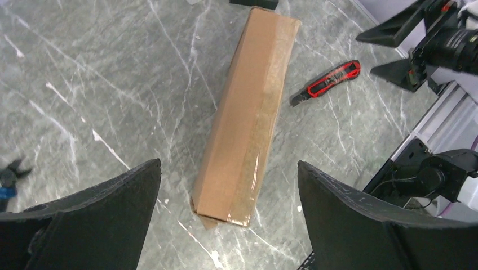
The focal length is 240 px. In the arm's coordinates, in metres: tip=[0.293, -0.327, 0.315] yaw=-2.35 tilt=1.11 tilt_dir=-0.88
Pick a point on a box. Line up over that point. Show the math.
Box: pixel (228, 183)
Where the gripper would land: (210, 175)
Error right in the image ≈ 0.019 m
Error up in the image ≈ -0.008 m
Image right, in the arm's axes = (cos(yaw), sin(yaw)) = (cos(-2.35), sin(-2.35)) = (-0.703, -0.711)
Image up, in the arm's axes = (-sin(yaw), cos(yaw)) = (0.711, -0.703)
Move = error right × image right + error up × image up = 0.019 × (-0.703, -0.711) + (-0.008) × (0.711, -0.703) = (-0.019, -0.008) m
Target = tip + move = (0.293, -0.327) + (-0.019, -0.008) = (0.274, -0.335) m
Length of the move = √((-0.019)² + (-0.008)²) = 0.021 m
Lined up already (within 0.02 m)? 0.021 ≥ 0.02, so no
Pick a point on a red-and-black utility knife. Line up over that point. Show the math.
Red-and-black utility knife: pixel (344, 72)
Where the gripper would land: (210, 175)
Error right in the image ≈ 0.282 m
Error up in the image ≈ 0.225 m
Image right, in the arm's axes = (cos(yaw), sin(yaw)) = (cos(-2.35), sin(-2.35)) = (-0.703, -0.711)
Image up, in the arm's axes = (-sin(yaw), cos(yaw)) = (0.711, -0.703)
Move = error right × image right + error up × image up = 0.282 × (-0.703, -0.711) + 0.225 × (0.711, -0.703) = (-0.038, -0.359) m
Target = tip + move = (0.293, -0.327) + (-0.038, -0.359) = (0.255, -0.686) m
Length of the move = √((-0.038)² + (-0.359)²) = 0.361 m
Lined up already (within 0.02 m)? 0.361 ≥ 0.02, so no
